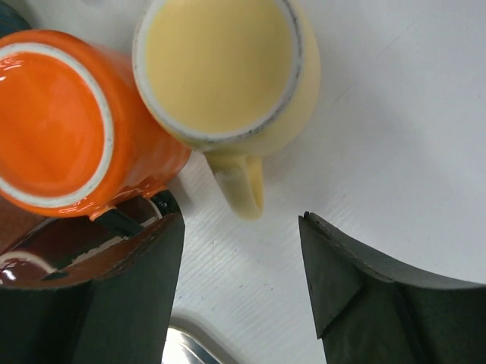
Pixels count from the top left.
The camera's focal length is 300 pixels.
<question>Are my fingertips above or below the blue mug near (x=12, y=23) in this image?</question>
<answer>Below</answer>
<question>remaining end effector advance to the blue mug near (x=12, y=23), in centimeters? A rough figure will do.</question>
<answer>11 centimeters</answer>
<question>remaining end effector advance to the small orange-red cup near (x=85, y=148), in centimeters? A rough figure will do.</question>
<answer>1 centimeter</answer>
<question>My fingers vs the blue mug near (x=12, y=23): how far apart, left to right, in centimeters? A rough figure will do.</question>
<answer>Left by 14 centimeters</answer>
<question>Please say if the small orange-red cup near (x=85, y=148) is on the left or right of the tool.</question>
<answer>Left</answer>
